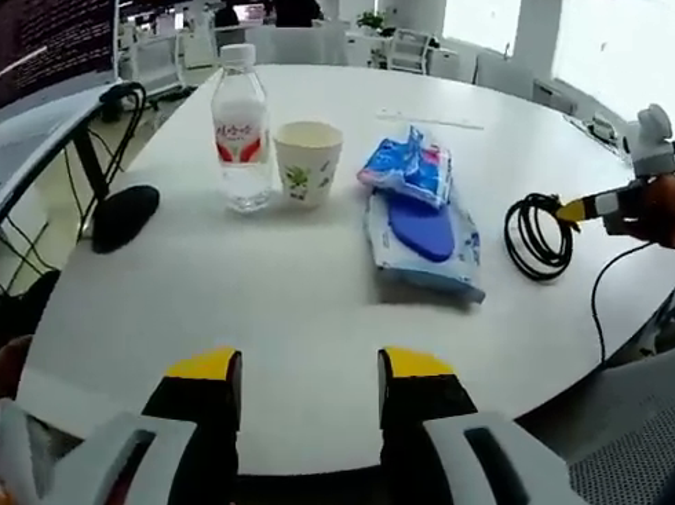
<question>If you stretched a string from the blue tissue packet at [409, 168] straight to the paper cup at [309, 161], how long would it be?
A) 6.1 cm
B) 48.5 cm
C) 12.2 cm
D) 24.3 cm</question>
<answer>C</answer>
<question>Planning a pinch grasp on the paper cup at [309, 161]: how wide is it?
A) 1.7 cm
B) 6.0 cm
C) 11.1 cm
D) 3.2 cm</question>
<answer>B</answer>
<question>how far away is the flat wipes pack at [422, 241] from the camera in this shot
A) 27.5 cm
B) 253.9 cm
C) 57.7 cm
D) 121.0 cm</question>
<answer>A</answer>
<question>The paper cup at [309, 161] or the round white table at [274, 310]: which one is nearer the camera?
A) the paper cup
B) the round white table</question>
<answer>B</answer>
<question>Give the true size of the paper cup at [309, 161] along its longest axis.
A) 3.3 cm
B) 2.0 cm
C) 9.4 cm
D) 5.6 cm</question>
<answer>C</answer>
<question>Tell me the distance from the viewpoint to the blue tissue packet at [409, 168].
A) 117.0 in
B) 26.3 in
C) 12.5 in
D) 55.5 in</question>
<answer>C</answer>
